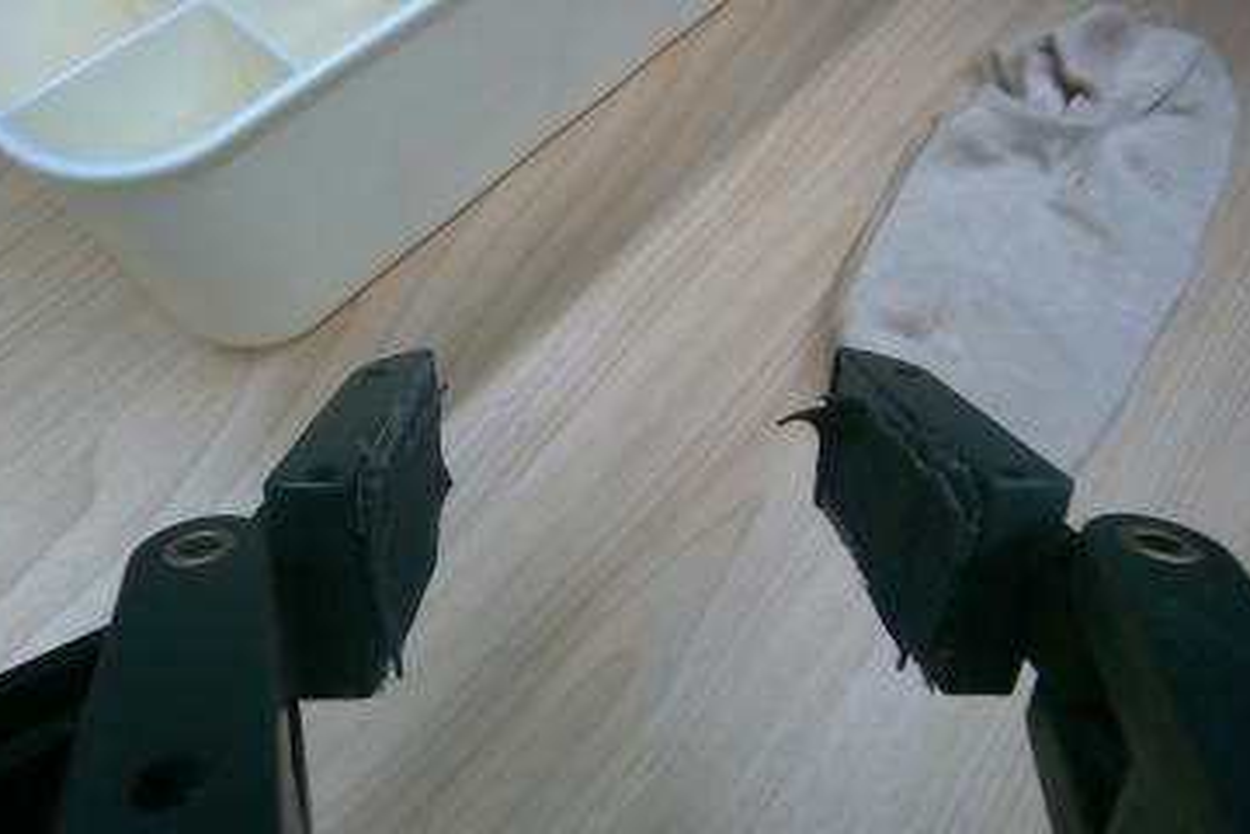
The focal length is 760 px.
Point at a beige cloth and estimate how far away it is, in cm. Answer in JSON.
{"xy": [1026, 262], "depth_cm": 22.6}
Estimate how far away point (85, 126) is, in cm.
17.6
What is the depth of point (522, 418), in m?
0.194
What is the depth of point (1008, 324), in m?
0.216
